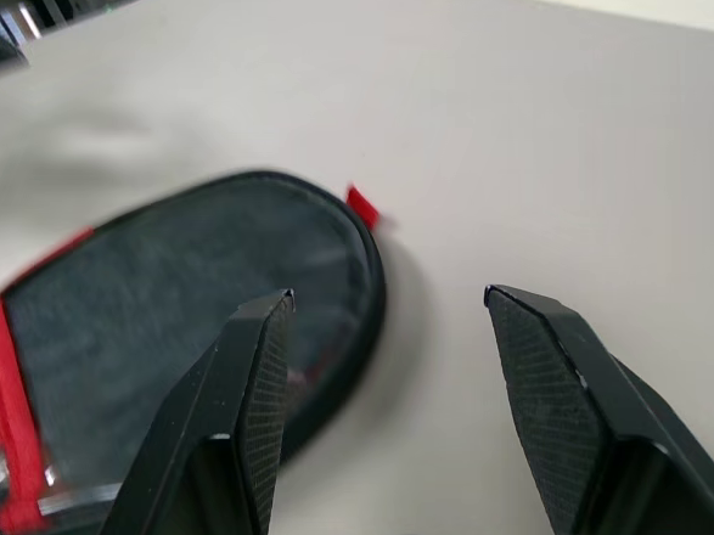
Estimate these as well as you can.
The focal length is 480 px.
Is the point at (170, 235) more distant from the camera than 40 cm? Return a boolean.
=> False
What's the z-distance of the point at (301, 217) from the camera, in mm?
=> 244 mm from the camera.
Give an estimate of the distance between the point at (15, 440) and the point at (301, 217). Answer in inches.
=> I get 6.0 in.
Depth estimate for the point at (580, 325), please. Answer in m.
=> Its depth is about 0.078 m.
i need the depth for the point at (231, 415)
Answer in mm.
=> Somewhere near 63 mm.
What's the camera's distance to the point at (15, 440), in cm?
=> Roughly 17.5 cm from the viewpoint.
